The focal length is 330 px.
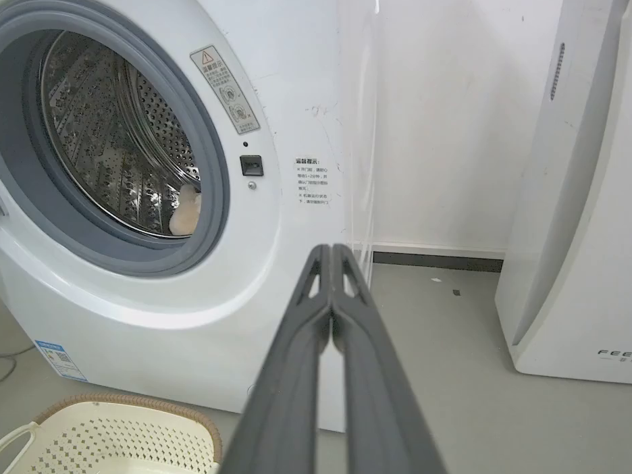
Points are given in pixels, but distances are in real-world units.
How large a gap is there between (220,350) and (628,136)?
23.64 inches

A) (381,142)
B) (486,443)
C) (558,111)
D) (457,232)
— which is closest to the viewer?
(558,111)

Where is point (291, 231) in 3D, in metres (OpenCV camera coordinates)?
(-0.026, -0.007, 0.354)

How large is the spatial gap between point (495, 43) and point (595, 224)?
1.373 ft

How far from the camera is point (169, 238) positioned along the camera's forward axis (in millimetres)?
546

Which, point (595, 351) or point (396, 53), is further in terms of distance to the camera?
point (396, 53)

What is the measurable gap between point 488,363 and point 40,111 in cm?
89.6

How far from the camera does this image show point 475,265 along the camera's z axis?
2.980 feet

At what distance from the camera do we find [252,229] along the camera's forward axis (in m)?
0.392

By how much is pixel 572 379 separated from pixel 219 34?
2.678 ft

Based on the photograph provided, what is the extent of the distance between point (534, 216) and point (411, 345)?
1.203ft

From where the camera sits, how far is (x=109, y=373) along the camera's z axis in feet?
2.055

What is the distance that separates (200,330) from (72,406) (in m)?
0.237

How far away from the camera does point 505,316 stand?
0.698 metres

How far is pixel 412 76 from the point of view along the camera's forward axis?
2.299ft

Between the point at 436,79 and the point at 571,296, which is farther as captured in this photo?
the point at 436,79

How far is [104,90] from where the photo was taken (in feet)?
1.843

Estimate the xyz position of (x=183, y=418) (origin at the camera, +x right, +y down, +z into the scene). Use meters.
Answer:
(-0.188, 0.259, 0.473)

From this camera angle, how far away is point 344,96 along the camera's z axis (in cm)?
27.9

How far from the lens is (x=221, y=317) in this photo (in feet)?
1.496

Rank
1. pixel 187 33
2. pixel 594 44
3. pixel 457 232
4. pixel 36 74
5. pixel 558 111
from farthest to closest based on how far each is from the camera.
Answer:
pixel 457 232 > pixel 558 111 > pixel 36 74 > pixel 594 44 > pixel 187 33

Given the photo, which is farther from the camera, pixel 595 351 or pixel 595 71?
pixel 595 351

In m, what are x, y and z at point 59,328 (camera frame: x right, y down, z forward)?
(-0.445, 0.159, 0.577)
